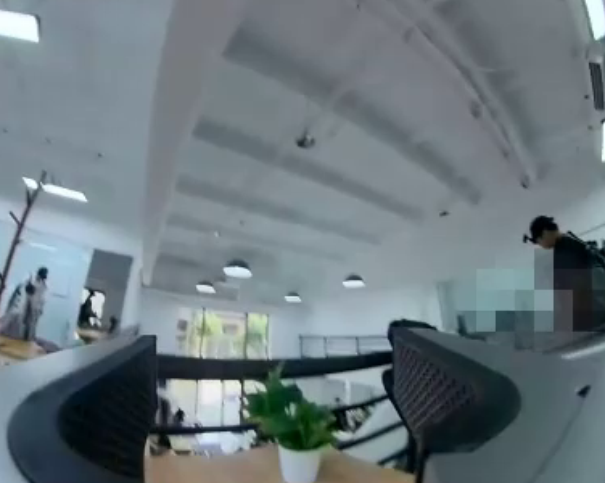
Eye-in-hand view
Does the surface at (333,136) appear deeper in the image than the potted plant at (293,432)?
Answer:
yep
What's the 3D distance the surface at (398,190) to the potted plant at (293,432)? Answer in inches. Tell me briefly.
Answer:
Straight-line distance, the surface at (398,190) to the potted plant at (293,432): 204.2 in.
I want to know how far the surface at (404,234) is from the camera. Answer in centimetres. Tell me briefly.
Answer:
Seen from the camera, the surface at (404,234) lies at a depth of 710.9 cm.
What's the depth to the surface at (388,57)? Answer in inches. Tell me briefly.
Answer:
The range from the camera to the surface at (388,57) is 87.7 in.
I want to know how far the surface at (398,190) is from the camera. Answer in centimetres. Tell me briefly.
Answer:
The surface at (398,190) appears at a camera distance of 499.5 cm.
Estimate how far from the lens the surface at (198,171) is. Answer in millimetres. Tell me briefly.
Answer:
The surface at (198,171) appears at a camera distance of 4173 mm.
